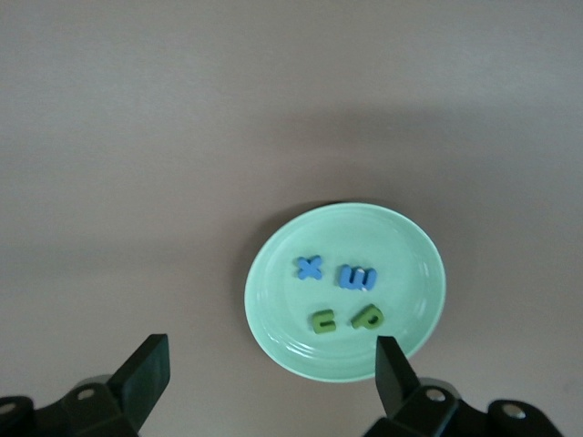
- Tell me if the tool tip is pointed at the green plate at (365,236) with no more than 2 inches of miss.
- no
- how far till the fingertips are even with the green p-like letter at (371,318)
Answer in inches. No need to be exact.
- 9 inches
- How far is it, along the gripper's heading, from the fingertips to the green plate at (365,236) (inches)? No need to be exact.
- 8 inches
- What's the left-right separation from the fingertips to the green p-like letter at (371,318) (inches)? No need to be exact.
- 4 inches to the right
